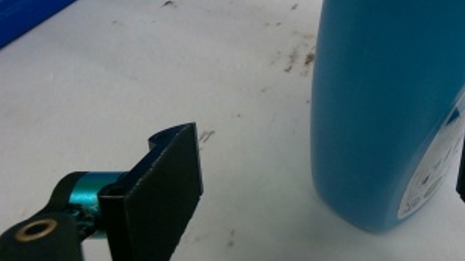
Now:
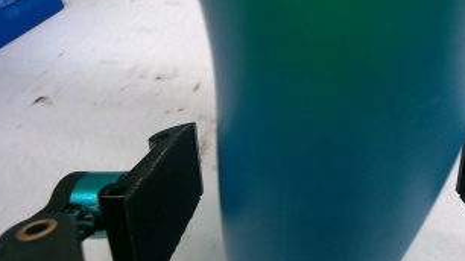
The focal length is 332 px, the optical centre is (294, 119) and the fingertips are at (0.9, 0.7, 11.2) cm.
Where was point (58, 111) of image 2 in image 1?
[181, 13]
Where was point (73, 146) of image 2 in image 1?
[192, 40]
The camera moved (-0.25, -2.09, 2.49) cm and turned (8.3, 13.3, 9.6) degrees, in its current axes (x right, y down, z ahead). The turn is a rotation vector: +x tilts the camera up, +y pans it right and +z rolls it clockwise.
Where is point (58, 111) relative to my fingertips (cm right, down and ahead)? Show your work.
Same point in image 1: (181, 13)
Lens distortion: small
Without the rotation = (181, 13) rotated by (-8.3, -13.3, -9.6) degrees = (77, 83)
Parallax in y = 83 - 111 = -28 px
Pixels from centre = 83 - 119 = -36 px
Depth = (focal length * move down - pixels from centre * move ahead) / parallax = (332 * (-2.09) - (-36) * 2.49) / (-28) = (-693.88 - (-89.64)) / (-28) = -604.24 / (-28) = 21.6 cm
Right of the camera = (x - centre x) * depth / focal length = (58 - 294) * 21.6 / 332 = -15.4 cm
Down from the camera = (y - centre y) * depth / focal length = (111 - 119) * 21.6 / 332 = -0.5 cm
From the fingertips = (right, down, depth) - fingertips = (-15.4, -0.5, 21.6) - (0.9, 0.7, 11.2) = (-16.3, -1.2, 10.4) cm
Would closing now pinch that exact spot? no
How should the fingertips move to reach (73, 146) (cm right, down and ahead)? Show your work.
Same point in image 1: (192, 40)
Lens distortion: small
Without the rotation = (192, 40) rotated by (-8.3, -13.3, -9.6) degrees = (94, 110)
Parallax in y = 110 - 146 = -36 px
Pixels from centre = 110 - 119 = -9 px
Depth = (focal length * move down - pixels from centre * move ahead) / parallax = (332 * (-2.09) - (-9) * 2.49) / (-36) = (-693.88 - (-22.41)) / (-36) = -671.47 / (-36) = 18.7 cm
Right of the camera ~ -12.6 cm
Down from the camera ~ 1.6 cm
From the fingertips = (right, down, depth) - fingertips = (-12.6, 1.6, 18.7) - (0.9, 0.7, 11.2) = (-13.5, 0.9, 7.5) cm
Would closing now pinch that exact spot? no
